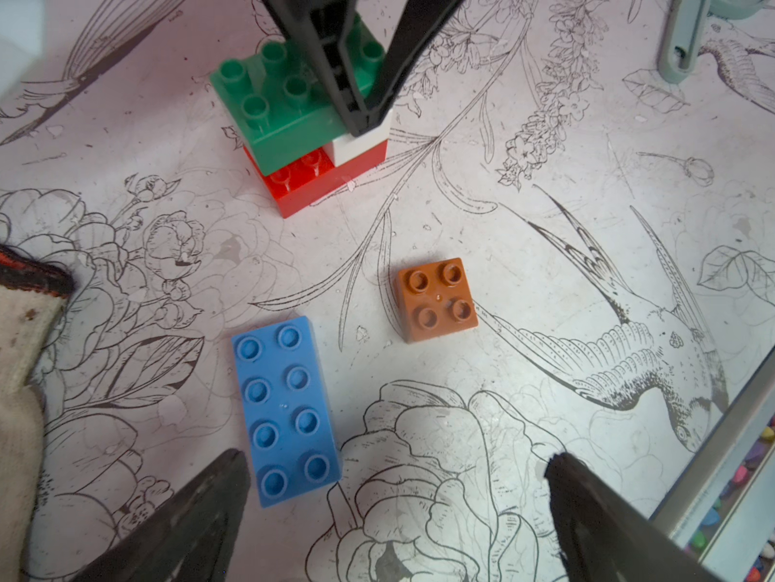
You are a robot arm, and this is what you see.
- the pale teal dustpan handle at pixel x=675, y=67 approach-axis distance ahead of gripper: 0.20 m.
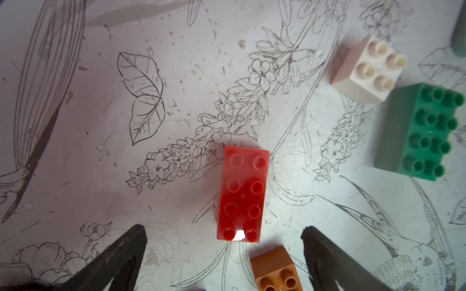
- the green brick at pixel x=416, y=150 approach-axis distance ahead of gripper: 0.04 m.
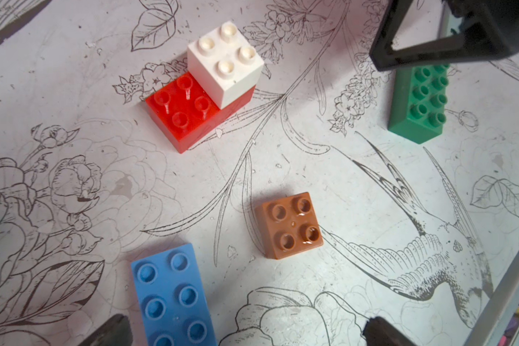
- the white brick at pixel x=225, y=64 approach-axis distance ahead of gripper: 0.09 m.
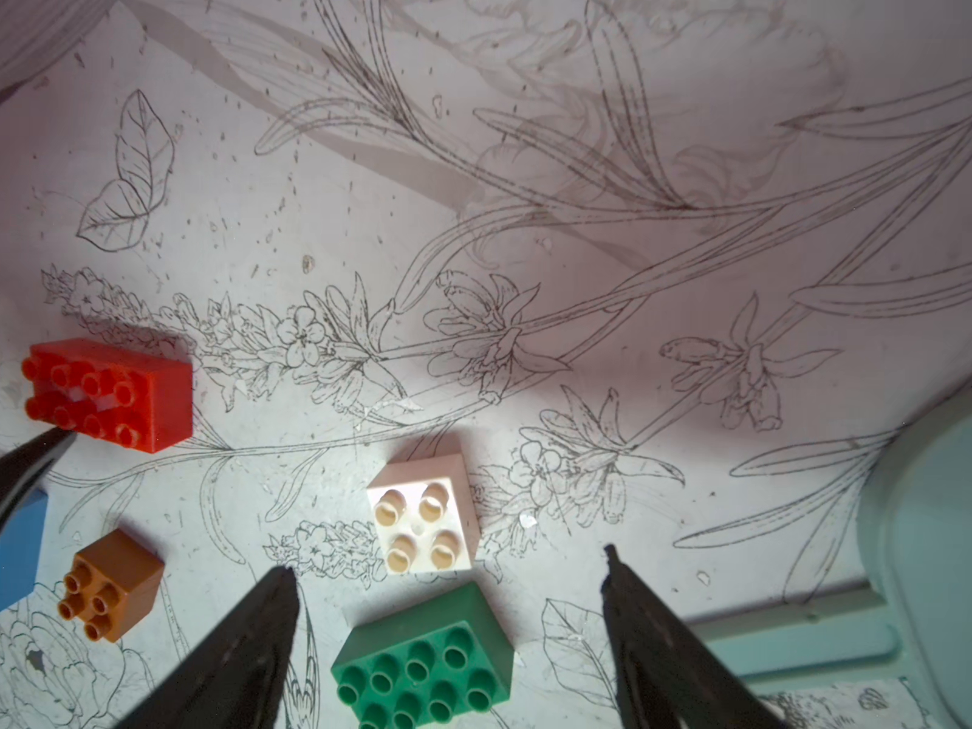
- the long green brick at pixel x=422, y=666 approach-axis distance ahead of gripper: 0.02 m.
